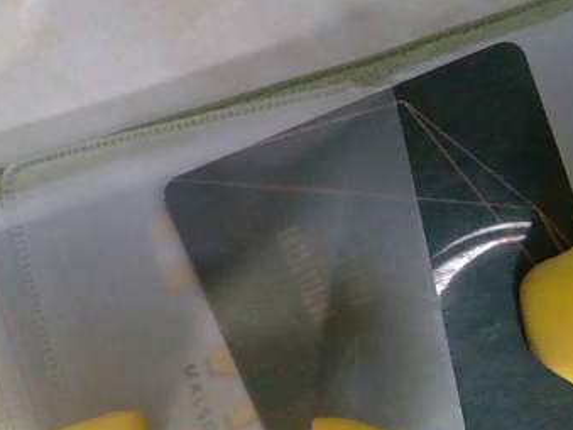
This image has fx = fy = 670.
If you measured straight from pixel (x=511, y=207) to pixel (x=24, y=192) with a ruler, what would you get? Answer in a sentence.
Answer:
The vector from pixel (x=511, y=207) to pixel (x=24, y=192) has a length of 7.3 cm.
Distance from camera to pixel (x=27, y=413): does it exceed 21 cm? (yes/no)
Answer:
no
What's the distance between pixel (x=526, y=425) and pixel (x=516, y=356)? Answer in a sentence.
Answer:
The distance from pixel (x=526, y=425) to pixel (x=516, y=356) is 1.1 cm.
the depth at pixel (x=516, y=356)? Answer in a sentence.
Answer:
The z-distance from the camera to pixel (x=516, y=356) is 10.3 cm.
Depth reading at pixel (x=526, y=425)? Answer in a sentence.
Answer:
The depth at pixel (x=526, y=425) is 10.3 cm.
